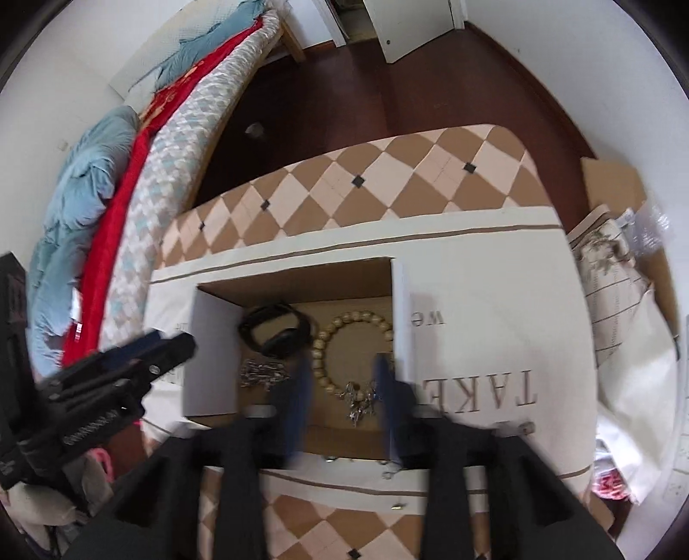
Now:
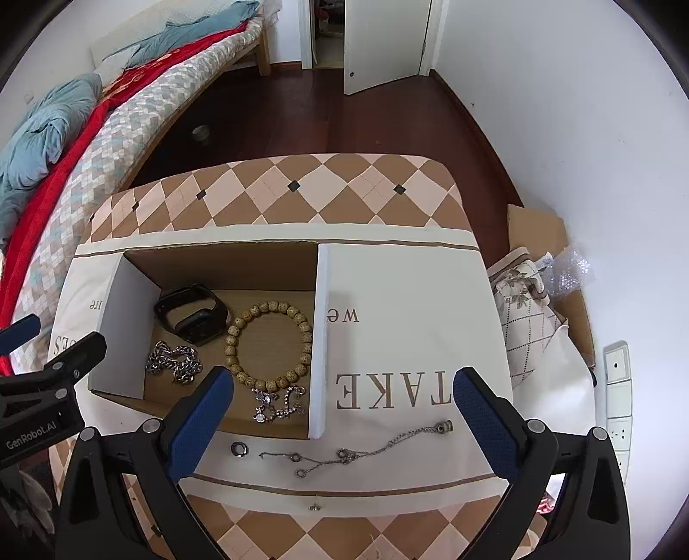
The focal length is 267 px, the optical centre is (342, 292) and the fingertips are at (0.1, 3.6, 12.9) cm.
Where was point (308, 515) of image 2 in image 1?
[391, 513]
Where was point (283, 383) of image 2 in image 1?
[372, 392]
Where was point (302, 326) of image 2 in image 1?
[387, 334]
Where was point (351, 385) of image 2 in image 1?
[438, 390]
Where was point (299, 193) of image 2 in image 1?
[365, 188]
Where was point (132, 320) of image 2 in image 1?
[218, 340]
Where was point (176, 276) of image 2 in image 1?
[254, 297]
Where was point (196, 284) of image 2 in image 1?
[276, 303]
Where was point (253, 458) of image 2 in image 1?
[344, 463]
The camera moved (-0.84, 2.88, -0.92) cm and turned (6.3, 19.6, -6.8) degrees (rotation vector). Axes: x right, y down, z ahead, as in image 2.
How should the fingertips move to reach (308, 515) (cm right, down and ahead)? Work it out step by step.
Match in image 1: (391, 513)
Lens distortion: too large to triangulate
Depth: about 15.6 cm
Right of the camera: about -2.7 cm
Down from the camera: about 17.9 cm
From the fingertips = (right, down, depth) - fingertips = (-2.7, 17.9, 15.6) - (0.1, 3.6, 12.9) = (-2.8, 14.3, 2.7) cm
Is that point where the fingertips would close? no
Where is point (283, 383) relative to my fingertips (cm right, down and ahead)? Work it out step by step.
Match in image 1: (372, 392)
Lens distortion: small
With the camera's turn undone = (372, 392) rotated by (-6.3, -19.6, 6.8) degrees = (264, 428)
Disparity in y = 428 - 383 = 45 px
Pixels from centre = 428 - 292 = 136 px
Depth = (focal length * move down - pixels from centre * move ahead) / disparity = (267 * 2.88 - 136 * (-0.92)) / 45 = (768.96 - (-125.12)) / 45 = 894.08 / 45 = 19.9 cm
Right of the camera: about -4.6 cm
Down from the camera: about 7.2 cm
From the fingertips = (right, down, depth) - fingertips = (-4.6, 7.2, 19.9) - (0.1, 3.6, 12.9) = (-4.7, 3.6, 7.0) cm
Is that point where the fingertips would close? no
